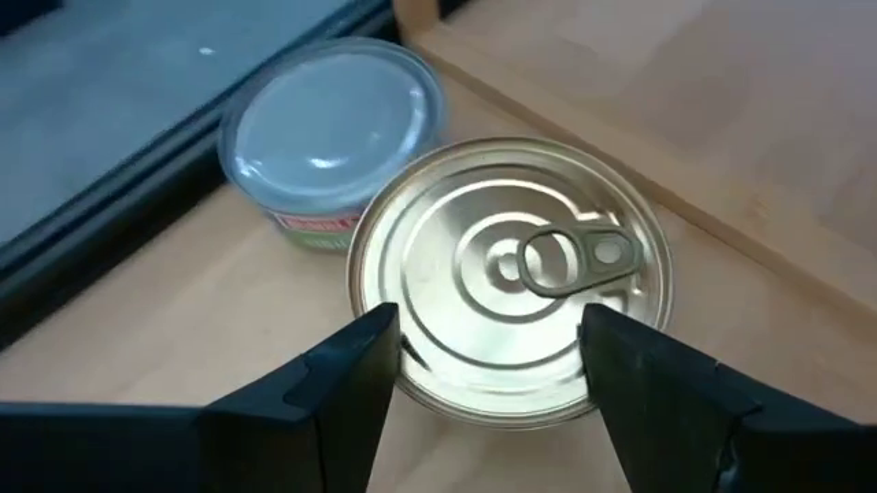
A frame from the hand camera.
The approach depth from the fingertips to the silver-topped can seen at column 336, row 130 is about seven centimetres.
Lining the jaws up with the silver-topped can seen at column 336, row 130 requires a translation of five centimetres to the left and four centimetres up.
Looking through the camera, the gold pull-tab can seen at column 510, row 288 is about eleven centimetres away.
